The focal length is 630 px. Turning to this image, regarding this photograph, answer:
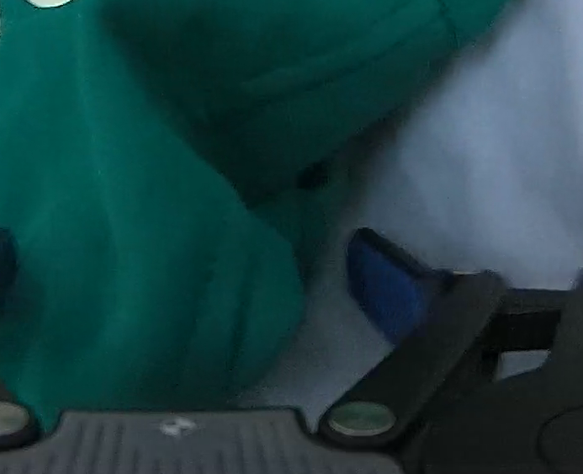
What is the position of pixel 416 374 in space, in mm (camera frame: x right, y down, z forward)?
(15, 16, 71)

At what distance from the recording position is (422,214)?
0.15 metres

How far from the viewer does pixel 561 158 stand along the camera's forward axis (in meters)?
0.14

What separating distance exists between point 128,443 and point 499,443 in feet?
0.12

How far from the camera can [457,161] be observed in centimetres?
15.2

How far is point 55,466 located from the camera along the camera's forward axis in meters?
0.05

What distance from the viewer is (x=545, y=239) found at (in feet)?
0.45

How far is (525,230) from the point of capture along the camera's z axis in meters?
0.14

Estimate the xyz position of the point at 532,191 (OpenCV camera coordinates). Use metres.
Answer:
(0.058, -0.008, 0.141)

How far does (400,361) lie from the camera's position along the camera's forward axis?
7.4cm

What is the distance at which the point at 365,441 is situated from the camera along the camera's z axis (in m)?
0.06

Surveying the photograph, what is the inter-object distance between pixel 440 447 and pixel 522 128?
10.7cm

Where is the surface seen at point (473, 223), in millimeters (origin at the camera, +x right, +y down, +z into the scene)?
(44, -2, 148)

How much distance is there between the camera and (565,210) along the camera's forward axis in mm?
135
